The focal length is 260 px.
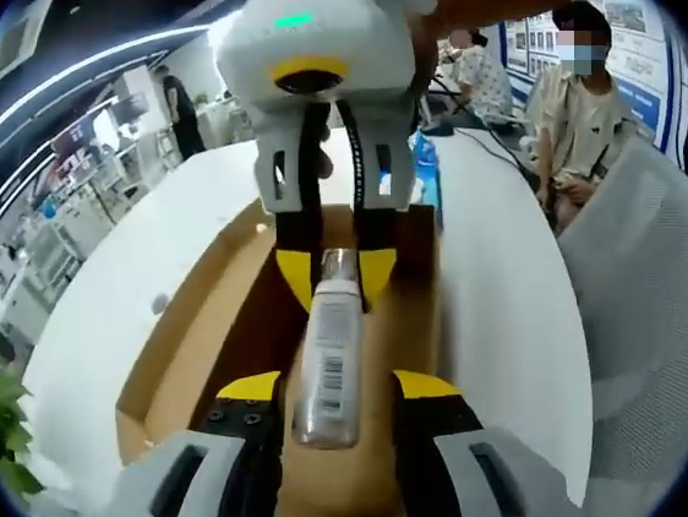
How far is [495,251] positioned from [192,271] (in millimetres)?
411

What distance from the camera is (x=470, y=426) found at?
0.057 m

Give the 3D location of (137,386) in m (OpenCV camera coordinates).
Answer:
(-0.238, 0.148, 0.198)

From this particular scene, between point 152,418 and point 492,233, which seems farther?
point 492,233

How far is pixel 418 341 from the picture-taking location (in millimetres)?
240

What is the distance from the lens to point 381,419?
0.637ft

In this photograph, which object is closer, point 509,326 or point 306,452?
point 306,452

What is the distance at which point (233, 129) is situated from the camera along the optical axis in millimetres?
3480

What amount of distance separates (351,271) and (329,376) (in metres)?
0.066

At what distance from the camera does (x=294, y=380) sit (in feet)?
0.767

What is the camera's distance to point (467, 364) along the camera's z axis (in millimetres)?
219

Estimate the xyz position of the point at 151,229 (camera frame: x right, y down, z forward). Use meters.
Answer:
(-0.505, -0.076, 0.536)

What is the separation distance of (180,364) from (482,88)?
6.012 ft

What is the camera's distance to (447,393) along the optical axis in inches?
3.28

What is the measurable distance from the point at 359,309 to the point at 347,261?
33 mm

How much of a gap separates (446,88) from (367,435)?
99.3 cm

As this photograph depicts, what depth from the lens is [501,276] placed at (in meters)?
0.283

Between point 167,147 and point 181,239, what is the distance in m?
3.970

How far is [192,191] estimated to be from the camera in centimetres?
63.9

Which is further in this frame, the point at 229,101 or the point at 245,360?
the point at 229,101

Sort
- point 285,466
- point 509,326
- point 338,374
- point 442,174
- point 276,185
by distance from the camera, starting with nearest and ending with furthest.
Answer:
point 338,374, point 276,185, point 285,466, point 509,326, point 442,174

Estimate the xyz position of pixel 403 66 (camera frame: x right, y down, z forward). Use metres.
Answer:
(0.021, -0.067, 0.071)

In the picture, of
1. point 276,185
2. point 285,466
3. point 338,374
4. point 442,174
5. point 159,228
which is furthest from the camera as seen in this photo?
point 159,228
